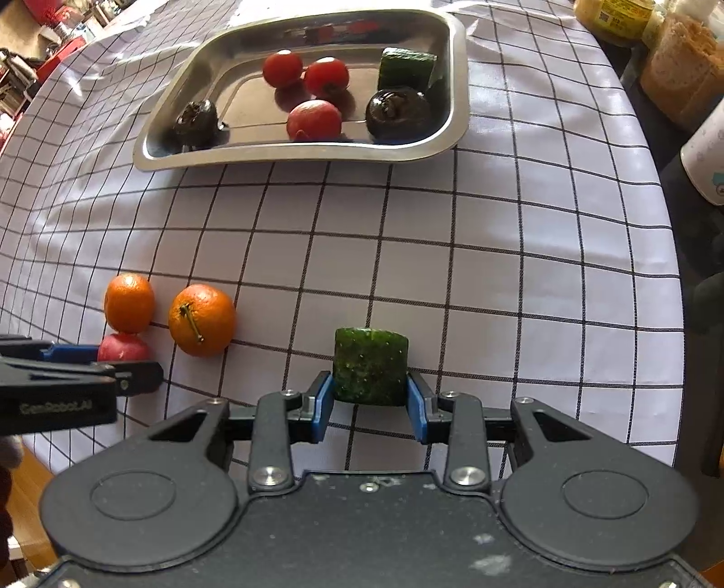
Of the point at [355, 397] and the point at [326, 87], which has the smaller depth?
Options: the point at [355, 397] | the point at [326, 87]
the point at [355, 397]
Is the point at [652, 396] nearer than 30 centimetres to the camera or not?
Options: Yes | No
Yes
Depth of the point at [306, 214] from the viewer?
Options: 44.8 centimetres | 30.2 centimetres | 20.4 centimetres | 13.7 centimetres
20.4 centimetres
